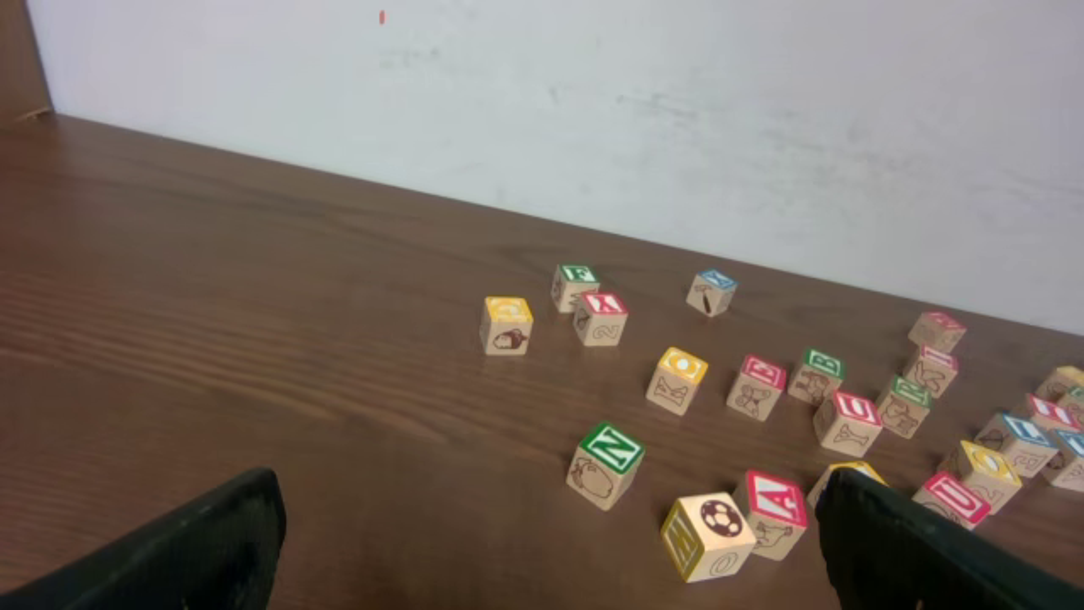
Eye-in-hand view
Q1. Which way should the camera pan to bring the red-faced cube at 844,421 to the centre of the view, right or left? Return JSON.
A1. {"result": "right"}

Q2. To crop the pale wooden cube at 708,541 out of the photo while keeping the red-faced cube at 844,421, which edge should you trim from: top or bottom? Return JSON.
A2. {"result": "bottom"}

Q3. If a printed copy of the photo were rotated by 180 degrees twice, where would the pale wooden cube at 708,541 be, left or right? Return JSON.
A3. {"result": "right"}

